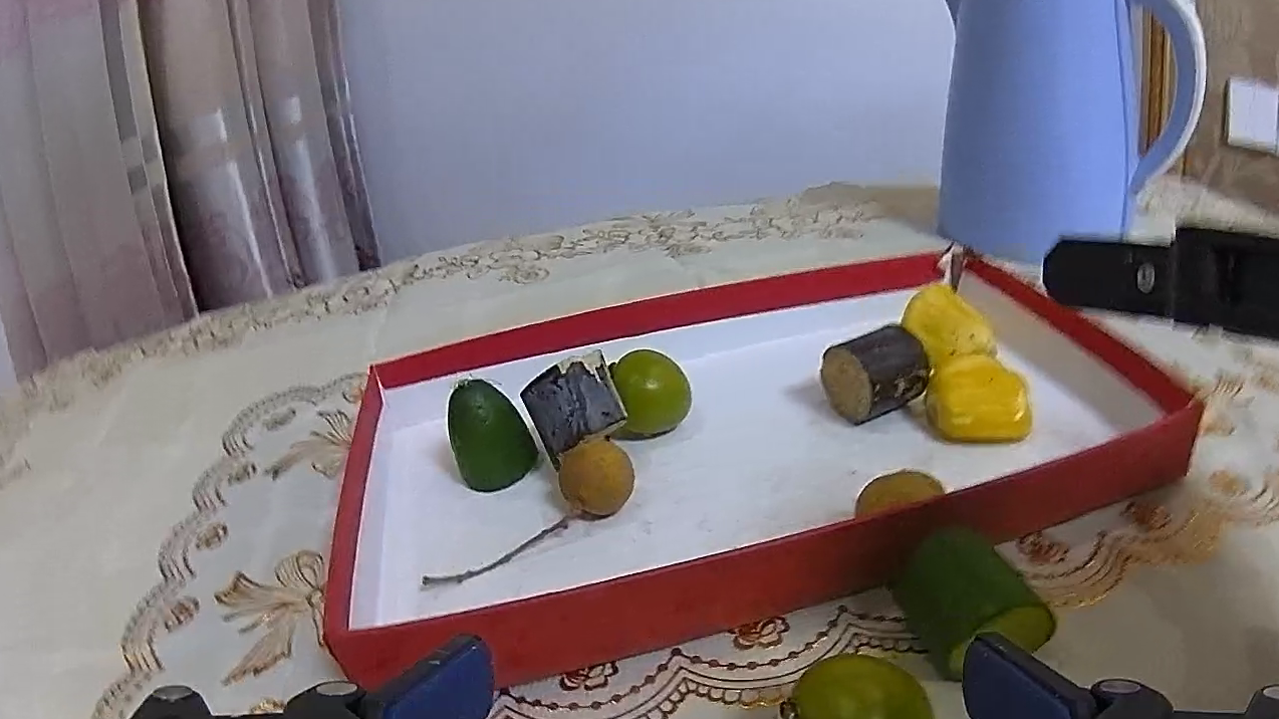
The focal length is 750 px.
What is the real-world size of the dark green fruit at pixel (494, 448) at its longest?
A: 0.045 metres
B: 0.104 metres
C: 0.068 metres
A: 0.045 metres
Across, is the small brown fruit at pixel (594, 470) bigger than 0.056 metres?
A: Yes
B: No
B: No
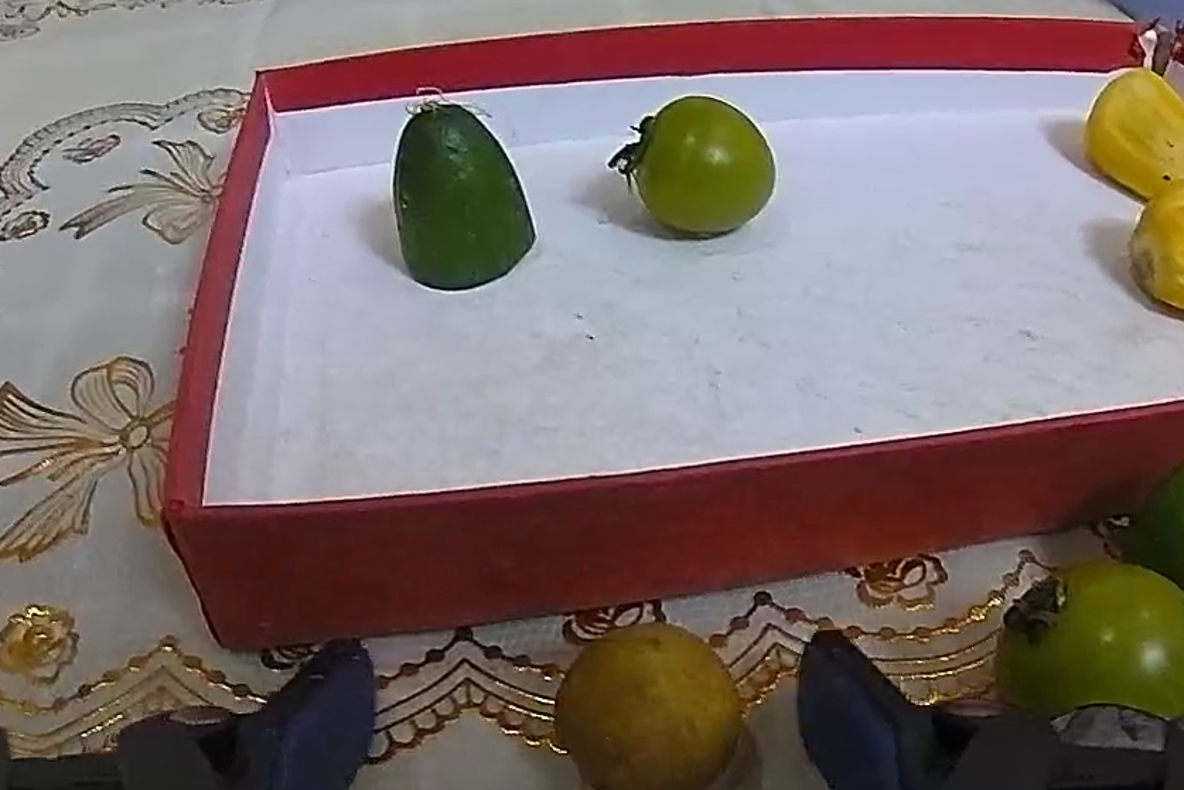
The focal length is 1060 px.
What is the real-world size of the dark green oval fruit at pixel (457, 197) at its longest?
A: 0.032 metres
B: 0.045 metres
B: 0.045 metres
Across, is the small yellow fruit at pixel (647, 702) bigger than 0.01 metres?
A: No
B: Yes
B: Yes
